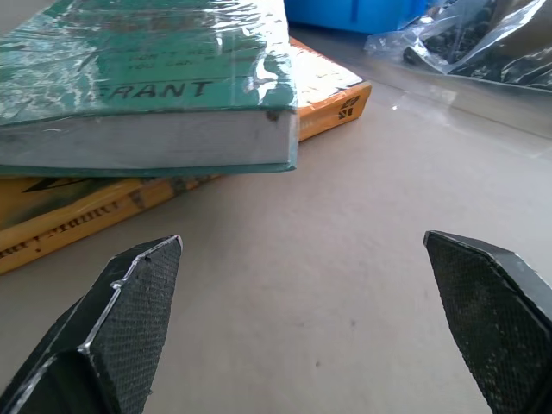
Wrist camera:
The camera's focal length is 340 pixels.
how much further back is pixel [29, 257] compared to pixel [504, 339]
By about 8 centimetres.
Could you estimate how far pixel [483, 47] is from the camera?
Maybe 28 centimetres.
How far is pixel [286, 320] from where the picture was taken?
Maybe 14 centimetres.
From where the camera sits, does pixel [510, 205] lie nearer than pixel [231, 291]? Reply YES or NO.
NO.
how far away is pixel [263, 304] from the camera in this shot
I'd say 14 centimetres.
